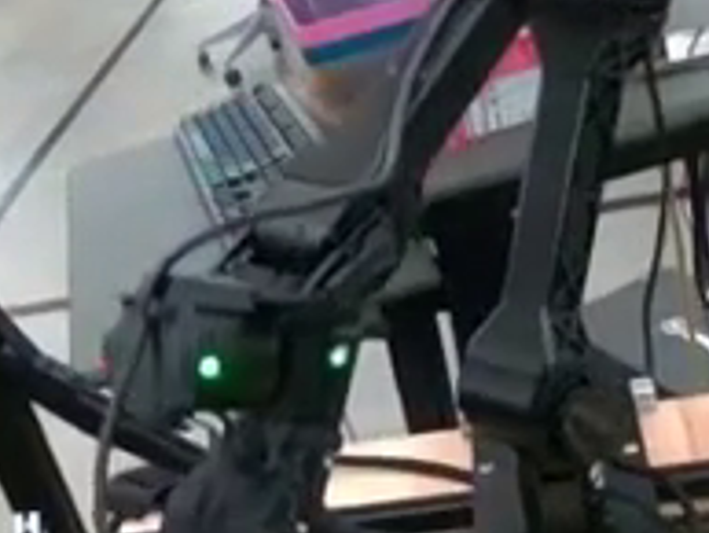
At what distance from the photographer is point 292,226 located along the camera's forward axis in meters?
0.62

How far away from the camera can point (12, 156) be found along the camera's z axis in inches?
175.64

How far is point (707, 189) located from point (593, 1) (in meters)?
0.99

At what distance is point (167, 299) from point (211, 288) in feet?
0.08

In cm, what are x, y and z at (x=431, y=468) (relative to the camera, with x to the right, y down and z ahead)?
(5.9, 16.1, 94.1)

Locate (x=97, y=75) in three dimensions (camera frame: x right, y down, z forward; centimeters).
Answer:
(-109.7, -79.6, 509.8)

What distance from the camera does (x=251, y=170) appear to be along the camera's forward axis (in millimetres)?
1345

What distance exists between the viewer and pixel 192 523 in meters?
0.61

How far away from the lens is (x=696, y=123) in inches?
44.24

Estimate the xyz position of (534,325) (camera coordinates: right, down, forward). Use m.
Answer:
(0.110, 0.038, 0.755)

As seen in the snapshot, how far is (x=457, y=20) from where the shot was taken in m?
0.68

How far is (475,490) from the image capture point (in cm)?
88.2

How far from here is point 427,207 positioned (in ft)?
3.59

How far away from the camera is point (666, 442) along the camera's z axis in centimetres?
90.7
